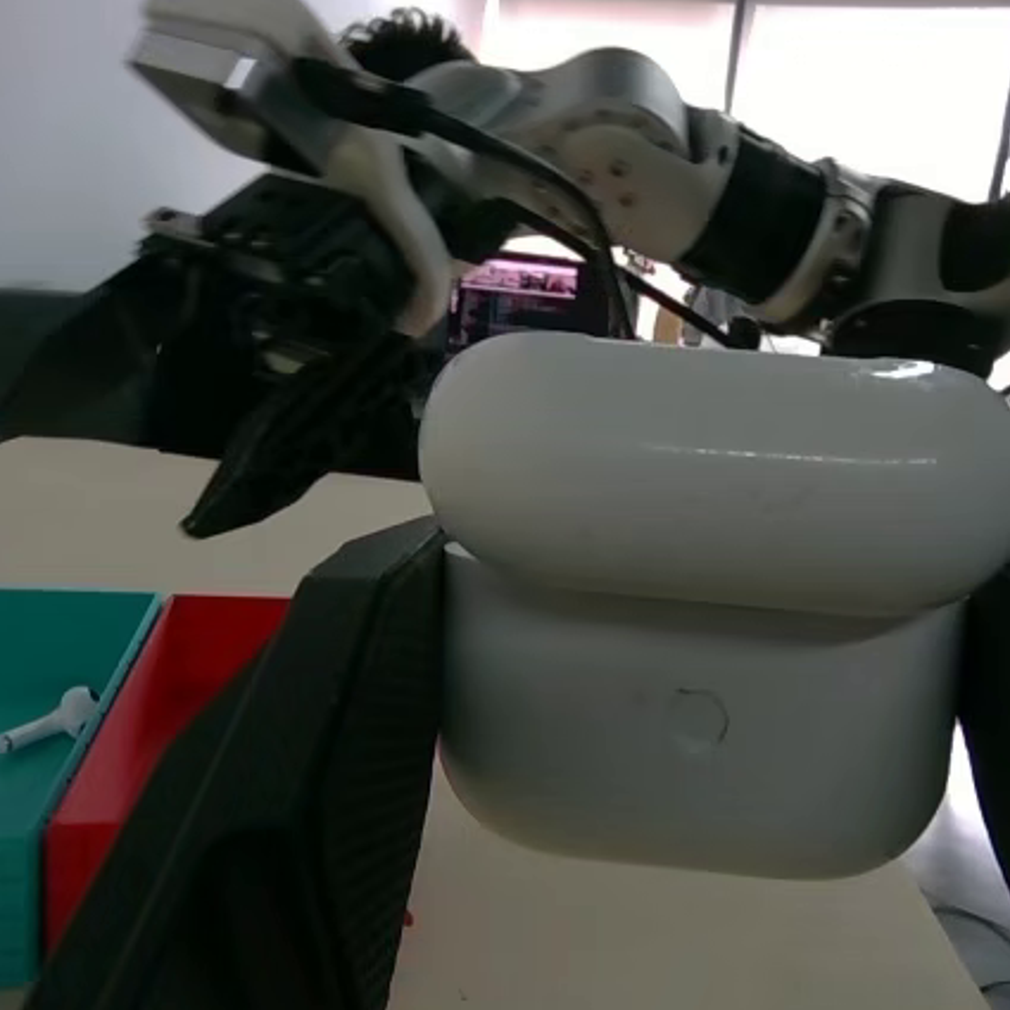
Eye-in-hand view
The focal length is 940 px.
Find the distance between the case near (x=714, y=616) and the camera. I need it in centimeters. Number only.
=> 8.3
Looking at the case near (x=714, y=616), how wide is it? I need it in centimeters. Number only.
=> 4.8
